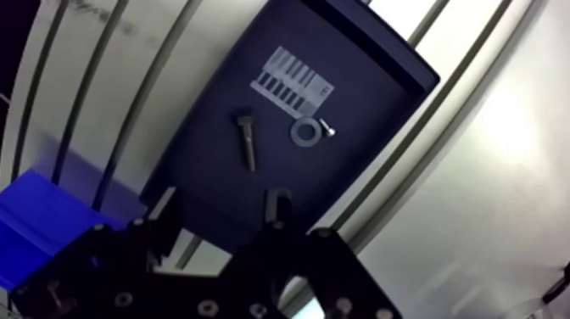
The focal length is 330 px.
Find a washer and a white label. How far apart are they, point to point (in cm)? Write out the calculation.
Washer: pixel (305, 120), depth ≈ 23.6 cm
White label: pixel (289, 83), depth ≈ 22.6 cm
Difference across the image ≈ 2.8 cm
Depth difference = 23.6 − 22.6 = 1.0 cm
Total distance = √(difference across the image² + depth difference²) = √(2.8² + 1.0²) = 3.0 cm
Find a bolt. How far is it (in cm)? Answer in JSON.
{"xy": [329, 131], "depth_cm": 23.7}
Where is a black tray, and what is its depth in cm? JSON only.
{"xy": [377, 79], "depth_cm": 22.7}
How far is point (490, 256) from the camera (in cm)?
31.4
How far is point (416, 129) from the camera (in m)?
0.26
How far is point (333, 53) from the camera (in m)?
0.22
